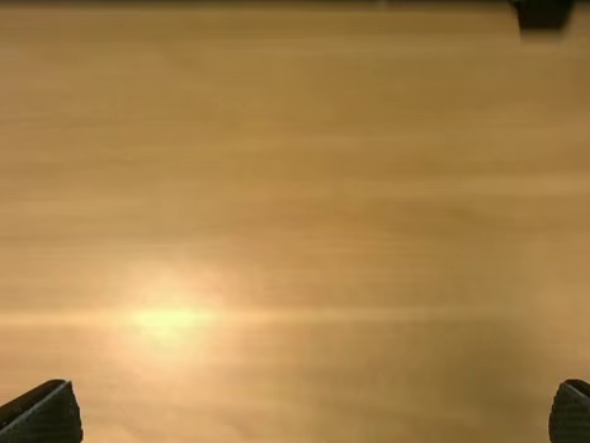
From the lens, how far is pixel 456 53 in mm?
487

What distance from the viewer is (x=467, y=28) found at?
0.507 m

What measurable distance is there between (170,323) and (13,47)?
1.106ft

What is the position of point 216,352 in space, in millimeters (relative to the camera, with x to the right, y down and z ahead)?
(-52, 87, 329)

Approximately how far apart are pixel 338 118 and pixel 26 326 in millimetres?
293

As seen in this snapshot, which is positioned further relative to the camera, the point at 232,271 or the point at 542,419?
the point at 232,271

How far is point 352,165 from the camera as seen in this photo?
1.355ft

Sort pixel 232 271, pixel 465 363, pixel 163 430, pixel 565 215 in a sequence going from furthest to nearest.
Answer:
pixel 565 215 → pixel 232 271 → pixel 465 363 → pixel 163 430

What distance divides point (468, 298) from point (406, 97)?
0.200 meters

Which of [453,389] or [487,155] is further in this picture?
[487,155]

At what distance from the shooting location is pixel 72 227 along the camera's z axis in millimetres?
381

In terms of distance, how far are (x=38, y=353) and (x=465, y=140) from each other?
36.8cm

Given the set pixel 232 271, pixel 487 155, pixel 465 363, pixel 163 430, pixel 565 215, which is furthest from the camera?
pixel 487 155

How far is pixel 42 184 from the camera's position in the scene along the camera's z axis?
0.402 metres

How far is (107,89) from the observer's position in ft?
1.506

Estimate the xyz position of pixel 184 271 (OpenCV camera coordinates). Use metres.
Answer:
(-0.080, 0.036, 0.361)

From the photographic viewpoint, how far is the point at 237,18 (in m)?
0.514

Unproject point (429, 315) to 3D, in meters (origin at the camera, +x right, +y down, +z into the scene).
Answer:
(0.094, 0.066, 0.343)

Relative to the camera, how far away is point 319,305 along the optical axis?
1.139 feet

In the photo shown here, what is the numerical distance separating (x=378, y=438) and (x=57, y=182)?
311mm

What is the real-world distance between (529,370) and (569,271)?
3.43 inches

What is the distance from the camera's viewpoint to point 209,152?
0.419 metres

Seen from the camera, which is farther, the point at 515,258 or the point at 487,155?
the point at 487,155
